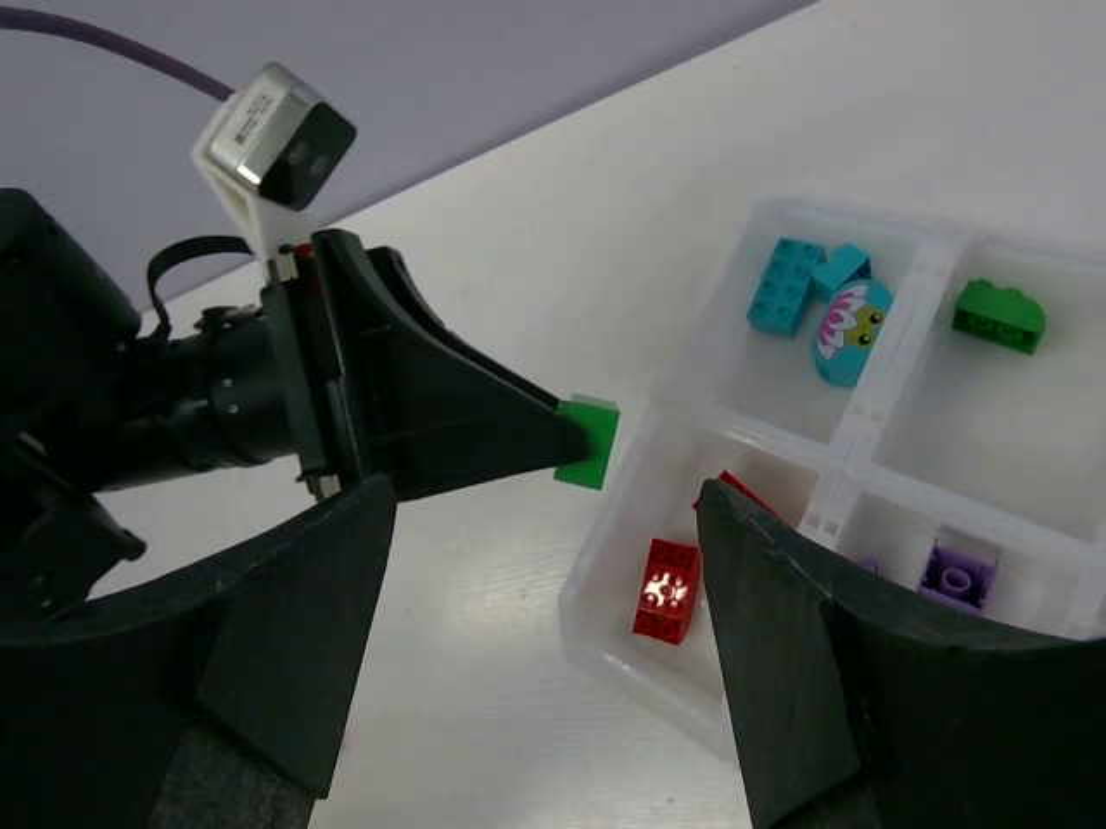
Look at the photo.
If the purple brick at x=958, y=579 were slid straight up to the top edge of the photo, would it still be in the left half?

no

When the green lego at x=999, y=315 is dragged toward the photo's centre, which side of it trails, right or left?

right

